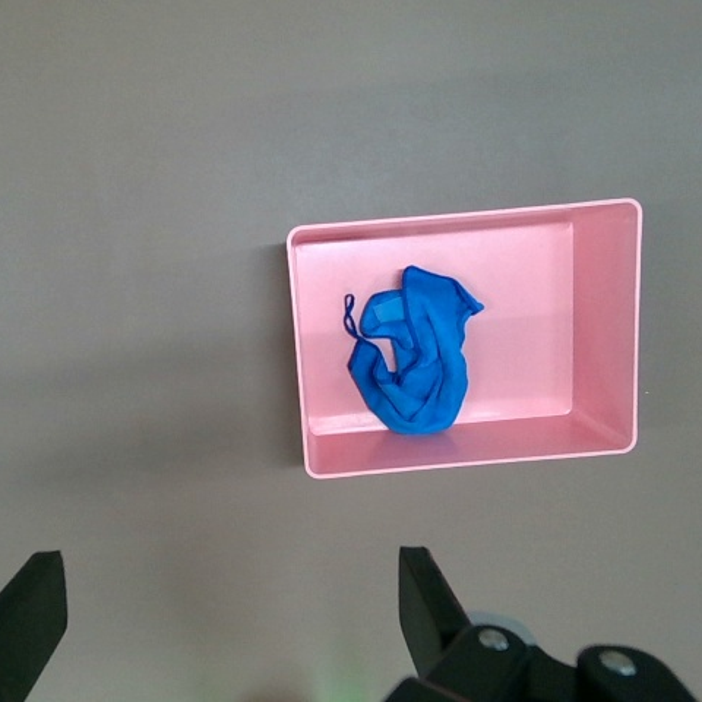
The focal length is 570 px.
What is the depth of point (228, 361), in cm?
63.5
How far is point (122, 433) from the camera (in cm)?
65.2
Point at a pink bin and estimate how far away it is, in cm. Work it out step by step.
Pixel: (553, 271)
Edge pixels: (297, 353), (638, 325)
Apparent size = √((638 - 297)² + (353 - 325)²) = 342 px
Physical size ≈ 33.5 cm
Depth = focal length × physical size / apparent size = 570 × 33.5 / 342 = 55.8 cm
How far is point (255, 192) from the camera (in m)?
0.602
